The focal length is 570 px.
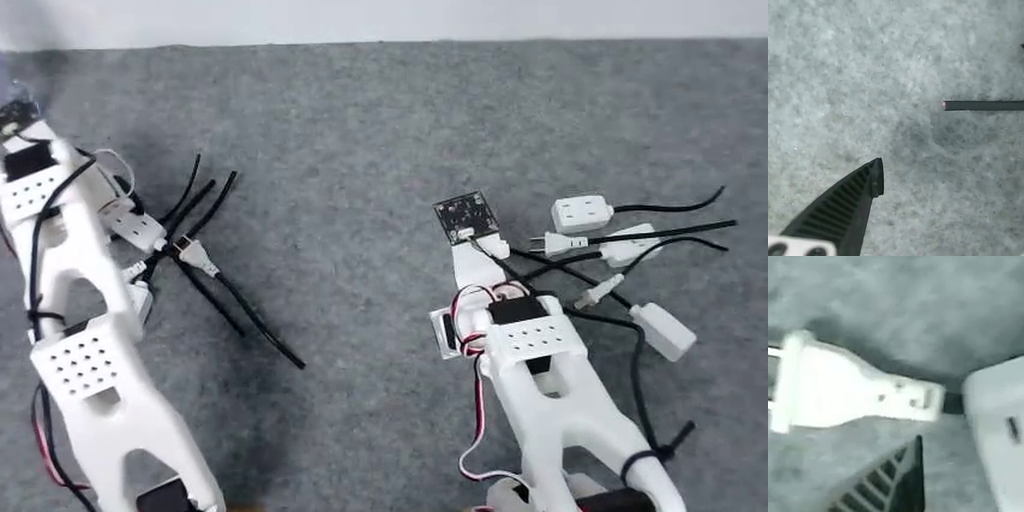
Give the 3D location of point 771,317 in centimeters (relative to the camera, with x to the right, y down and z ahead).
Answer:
(-3.1, -1.7, 14.7)

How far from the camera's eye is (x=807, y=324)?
5.79 inches

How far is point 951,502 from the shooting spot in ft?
0.506

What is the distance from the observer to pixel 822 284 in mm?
145

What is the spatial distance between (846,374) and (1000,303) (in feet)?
0.140

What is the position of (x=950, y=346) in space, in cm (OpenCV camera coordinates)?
(1.4, -1.0, 14.6)

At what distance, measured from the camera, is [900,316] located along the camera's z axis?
0.145 meters

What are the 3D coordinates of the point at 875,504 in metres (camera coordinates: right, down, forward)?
(-0.004, 0.022, 0.106)

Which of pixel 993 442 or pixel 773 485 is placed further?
pixel 773 485

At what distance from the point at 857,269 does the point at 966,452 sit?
55 millimetres

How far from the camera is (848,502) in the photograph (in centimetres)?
10.6

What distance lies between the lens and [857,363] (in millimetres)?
139

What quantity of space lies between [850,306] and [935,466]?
0.156ft

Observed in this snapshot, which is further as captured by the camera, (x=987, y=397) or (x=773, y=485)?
(x=773, y=485)

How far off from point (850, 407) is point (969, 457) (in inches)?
1.40

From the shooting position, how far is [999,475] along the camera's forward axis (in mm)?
136

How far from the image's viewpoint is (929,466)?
0.153 metres

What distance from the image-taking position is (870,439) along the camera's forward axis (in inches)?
5.99
